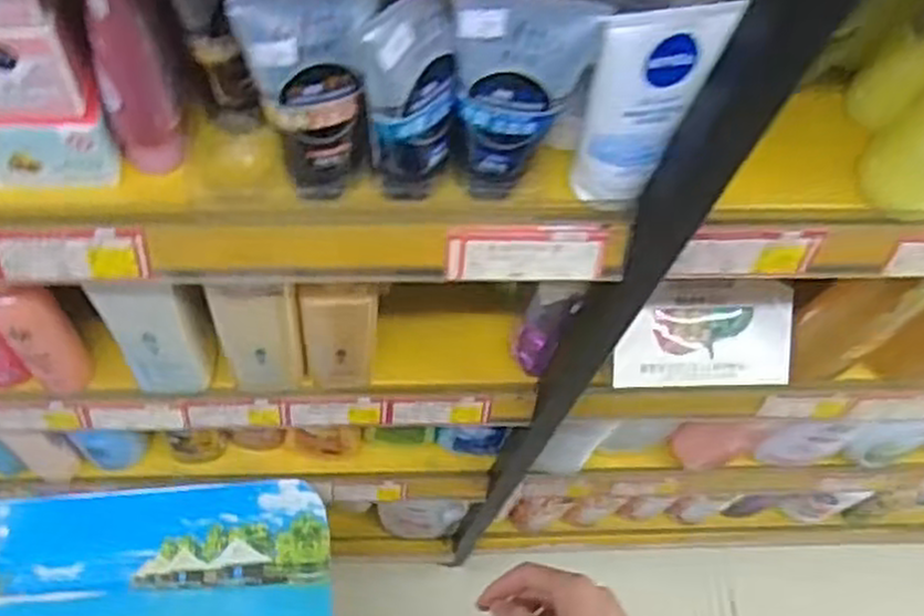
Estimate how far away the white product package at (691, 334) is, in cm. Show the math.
Endpoints: (613, 349), (792, 347)
True size ≈ 16.2 cm
Size in the image = sqrt((792 - 613)^2 + (349 - 347)^2) = 179 px
Focal length ≈ 830 px
Depth = focal length * true size / size in the image = 830 * 16.2 / 179 = 75.1 cm
